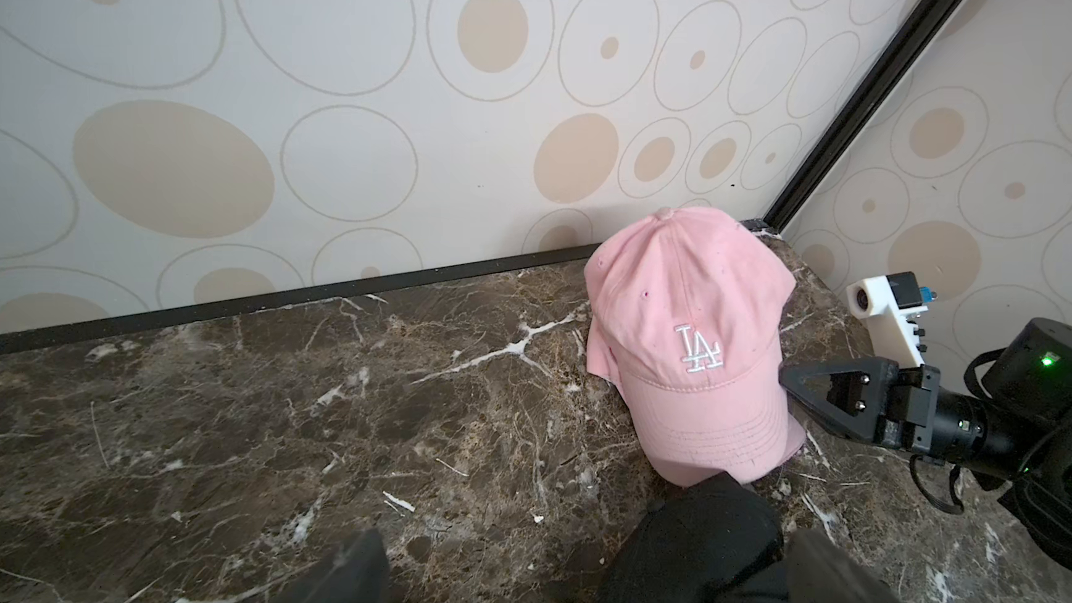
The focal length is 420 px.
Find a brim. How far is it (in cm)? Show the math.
Position in the image: (730, 428)
Edge pixels: (636, 432), (787, 406)
Apparent size = sqrt((787 - 636)^2 + (432 - 406)^2) = 153 px
Real size: about 13.0 cm
Depth = focal length * real size / apparent size = 420 * 13.0 / 153 = 35.7 cm
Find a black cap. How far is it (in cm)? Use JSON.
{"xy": [705, 541], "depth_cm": 27.3}
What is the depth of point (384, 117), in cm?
34.1
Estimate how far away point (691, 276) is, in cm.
30.7
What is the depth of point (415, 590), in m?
0.28
